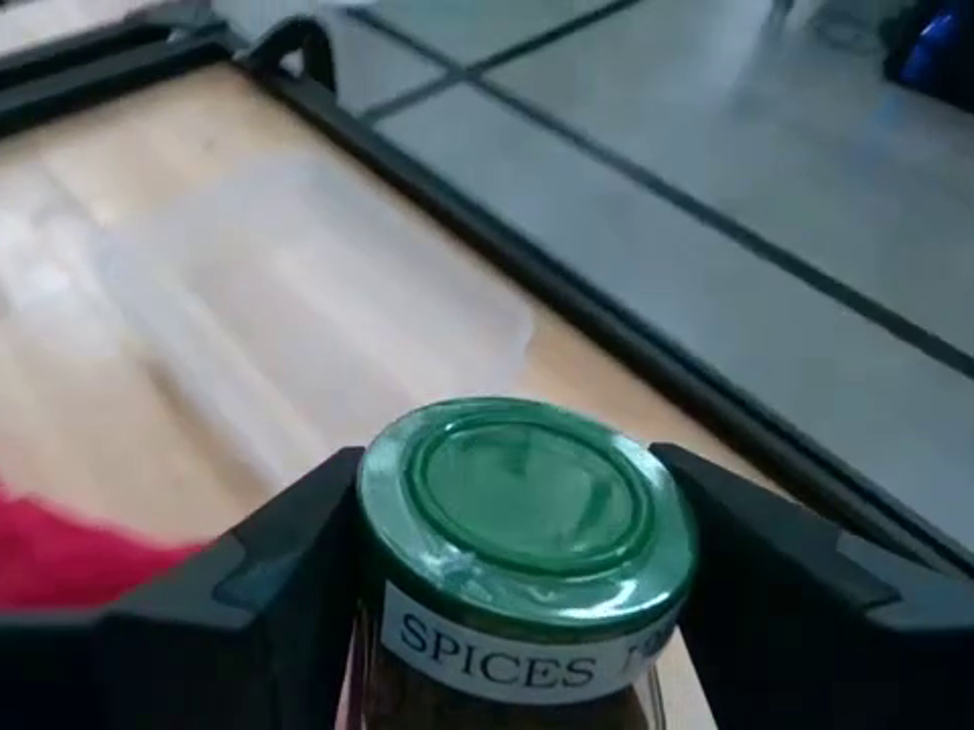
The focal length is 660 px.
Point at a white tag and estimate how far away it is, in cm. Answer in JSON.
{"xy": [506, 670], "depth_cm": 8.0}
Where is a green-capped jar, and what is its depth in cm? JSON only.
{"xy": [532, 534], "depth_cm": 8.7}
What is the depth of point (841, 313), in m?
1.577
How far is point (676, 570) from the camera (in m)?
0.081
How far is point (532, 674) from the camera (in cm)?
8.0
